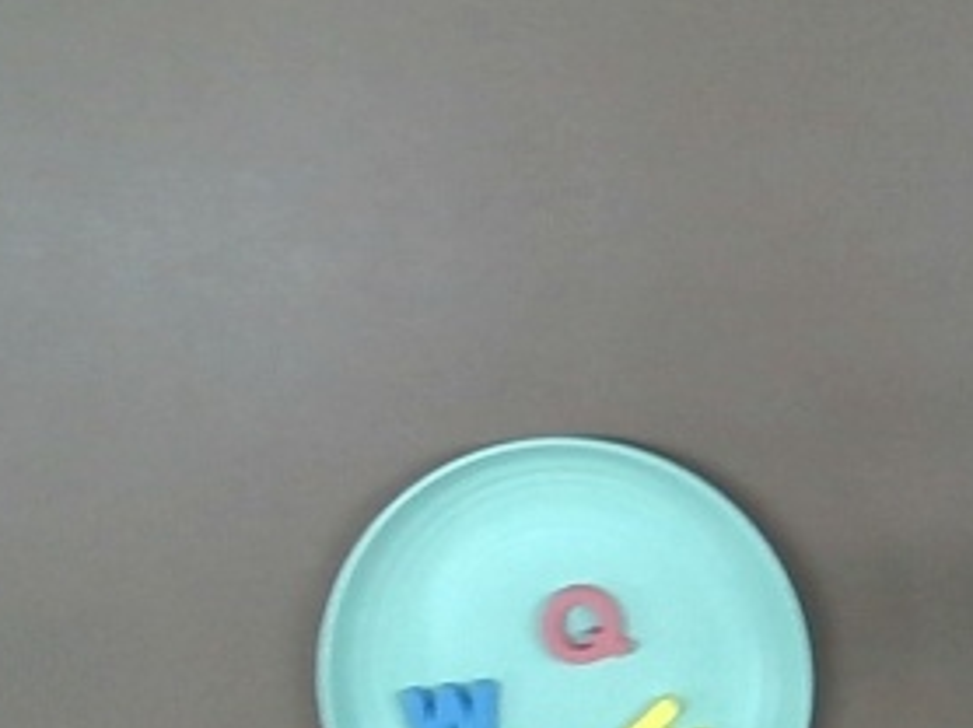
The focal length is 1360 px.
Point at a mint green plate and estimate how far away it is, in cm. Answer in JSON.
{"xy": [481, 691], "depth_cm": 57.2}
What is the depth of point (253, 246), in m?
0.575
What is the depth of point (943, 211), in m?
0.556
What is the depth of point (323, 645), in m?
0.556
